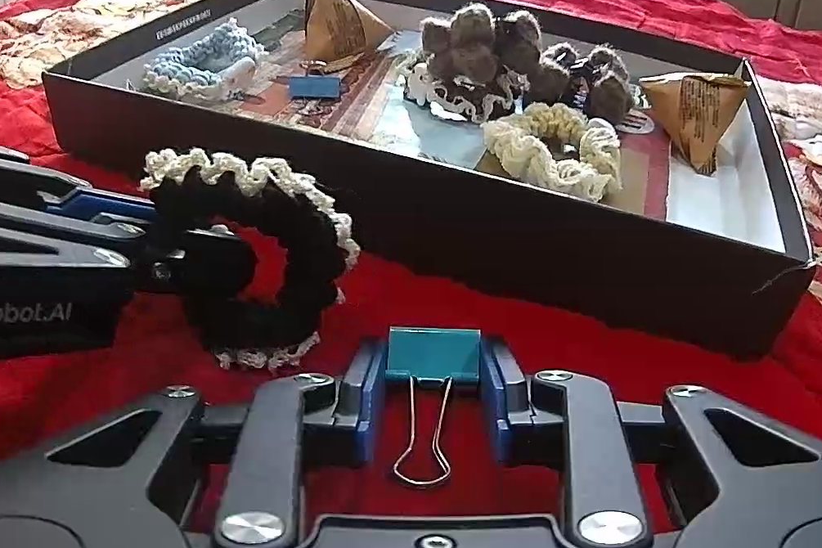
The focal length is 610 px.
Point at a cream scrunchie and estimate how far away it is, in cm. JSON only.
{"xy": [512, 139], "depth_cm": 23.5}
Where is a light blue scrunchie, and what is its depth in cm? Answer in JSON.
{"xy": [176, 65], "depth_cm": 28.2}
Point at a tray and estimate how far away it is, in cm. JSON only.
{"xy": [693, 258], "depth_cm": 16.9}
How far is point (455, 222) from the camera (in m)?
0.193
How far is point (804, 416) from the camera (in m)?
0.158
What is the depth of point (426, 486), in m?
0.138
